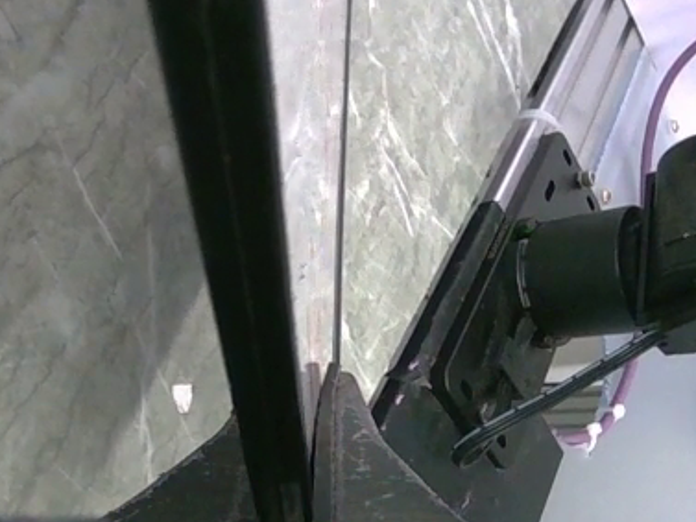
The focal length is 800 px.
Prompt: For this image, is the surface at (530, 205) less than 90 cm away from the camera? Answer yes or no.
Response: yes

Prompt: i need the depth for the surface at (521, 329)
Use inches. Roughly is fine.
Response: around 16 in

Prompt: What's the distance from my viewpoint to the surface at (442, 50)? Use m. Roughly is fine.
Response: around 0.41 m

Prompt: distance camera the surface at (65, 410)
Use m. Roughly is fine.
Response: around 0.23 m

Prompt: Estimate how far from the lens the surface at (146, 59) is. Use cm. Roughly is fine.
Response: around 27 cm

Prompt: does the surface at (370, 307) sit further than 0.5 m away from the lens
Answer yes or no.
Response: no

